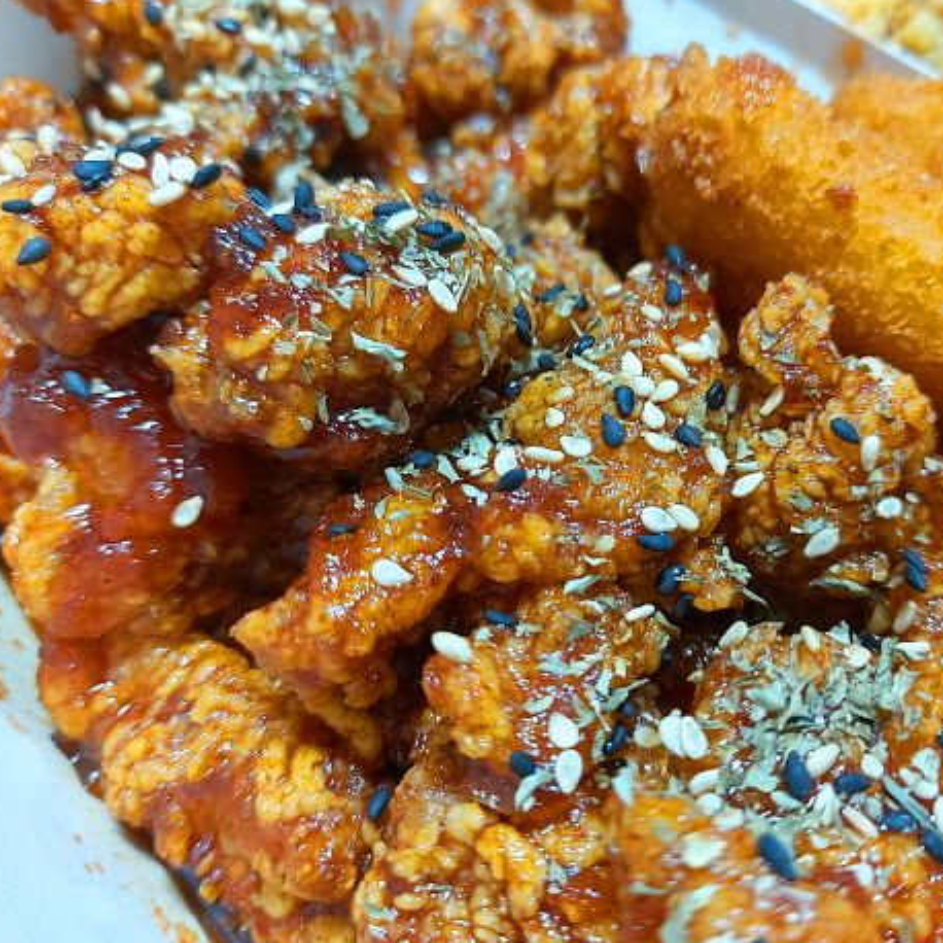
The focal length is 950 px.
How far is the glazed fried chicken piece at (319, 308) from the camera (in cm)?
11.5
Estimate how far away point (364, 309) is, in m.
0.101
